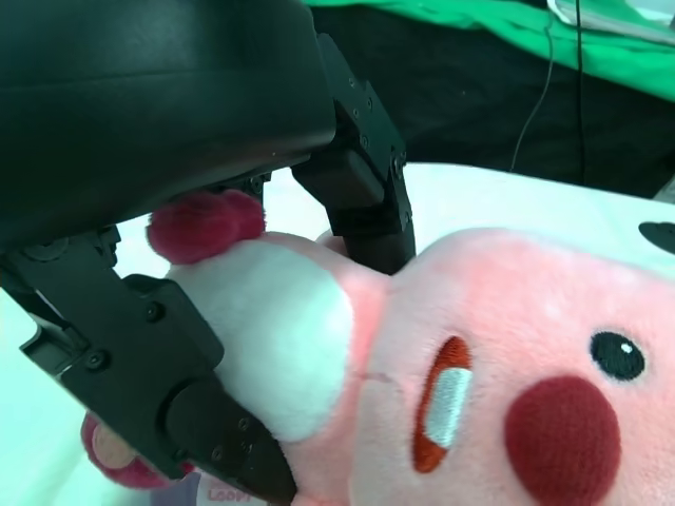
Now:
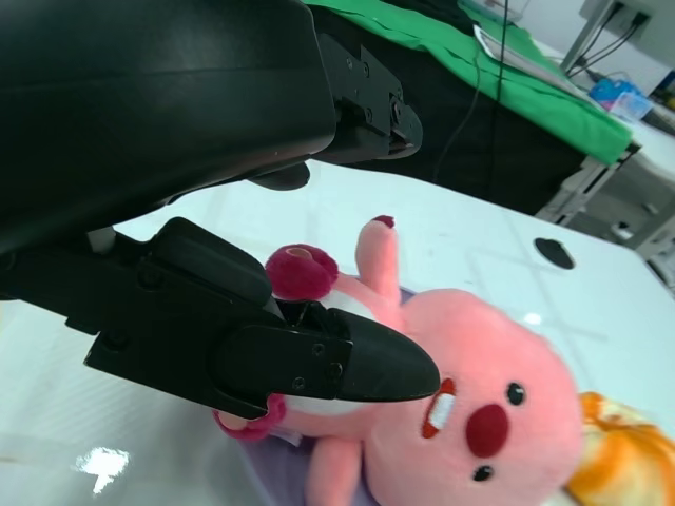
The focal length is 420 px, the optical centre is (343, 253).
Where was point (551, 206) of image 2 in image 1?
[670, 188]
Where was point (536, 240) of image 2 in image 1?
[643, 225]
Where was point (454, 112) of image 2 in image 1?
[526, 92]
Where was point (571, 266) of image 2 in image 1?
out of view
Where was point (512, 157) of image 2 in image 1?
[608, 135]
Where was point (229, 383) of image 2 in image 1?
on the gripper
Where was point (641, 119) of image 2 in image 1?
out of view
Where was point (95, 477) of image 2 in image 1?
out of view
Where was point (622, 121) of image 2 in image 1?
out of view
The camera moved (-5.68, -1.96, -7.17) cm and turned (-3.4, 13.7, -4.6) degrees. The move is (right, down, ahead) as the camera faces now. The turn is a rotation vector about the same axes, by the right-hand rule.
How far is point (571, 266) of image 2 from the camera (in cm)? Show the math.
In image 1: out of view, so can't triangulate
Estimated depth ≈ 54.6 cm
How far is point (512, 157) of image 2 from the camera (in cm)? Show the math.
In image 1: (608, 135)
Lens distortion: small
With the camera's turn undone = (608, 135) rotated by (3.4, -13.7, 4.6) degrees = (495, 138)
Parallax in y = 138 − 157 = -19 px
Pixels from centre = 138 − 253 = -115 px
Depth = (focal length × move down − pixels from centre × move ahead) / parallax = (420 × (-1.96) − (-115) × (-7.17)) / (-19) = (-823.2 − 824.55) / (-19) = -1647.75 / (-19) = 86.7 cm
